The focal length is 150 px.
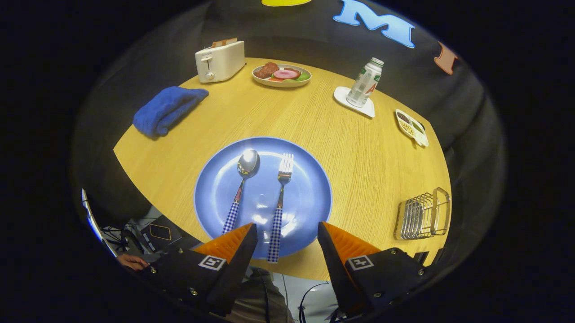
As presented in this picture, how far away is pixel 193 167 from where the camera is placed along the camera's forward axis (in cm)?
22.5

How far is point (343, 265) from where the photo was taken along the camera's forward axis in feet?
0.228

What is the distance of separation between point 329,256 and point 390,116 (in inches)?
20.80

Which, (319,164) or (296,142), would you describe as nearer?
(319,164)

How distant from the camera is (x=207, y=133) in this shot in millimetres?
268

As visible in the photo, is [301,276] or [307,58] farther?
[307,58]

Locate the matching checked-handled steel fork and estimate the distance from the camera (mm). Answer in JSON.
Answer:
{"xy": [280, 202], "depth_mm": 203}

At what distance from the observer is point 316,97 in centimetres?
38.1

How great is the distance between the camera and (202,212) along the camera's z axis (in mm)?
166

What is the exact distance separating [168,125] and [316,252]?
42.1 cm

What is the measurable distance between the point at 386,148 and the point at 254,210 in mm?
335

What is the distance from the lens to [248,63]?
0.504 meters

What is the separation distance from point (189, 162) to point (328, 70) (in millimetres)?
719

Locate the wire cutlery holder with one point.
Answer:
[422,214]

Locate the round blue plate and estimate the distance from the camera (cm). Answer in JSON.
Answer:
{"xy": [309, 179], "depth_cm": 23.1}

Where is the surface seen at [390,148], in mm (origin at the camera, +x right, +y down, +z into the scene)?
(253, -55, 312)

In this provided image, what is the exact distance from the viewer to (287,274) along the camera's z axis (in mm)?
156

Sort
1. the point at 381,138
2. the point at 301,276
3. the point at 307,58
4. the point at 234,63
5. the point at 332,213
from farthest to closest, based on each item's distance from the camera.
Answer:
the point at 307,58
the point at 234,63
the point at 381,138
the point at 332,213
the point at 301,276

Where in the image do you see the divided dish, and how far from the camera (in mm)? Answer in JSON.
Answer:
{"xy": [411, 127], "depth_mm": 382}

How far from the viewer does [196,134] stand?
0.866 feet

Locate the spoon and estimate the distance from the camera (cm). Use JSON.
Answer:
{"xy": [248, 163], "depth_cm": 22.3}

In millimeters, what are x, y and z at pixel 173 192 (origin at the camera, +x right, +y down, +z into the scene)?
(-207, 50, 195)
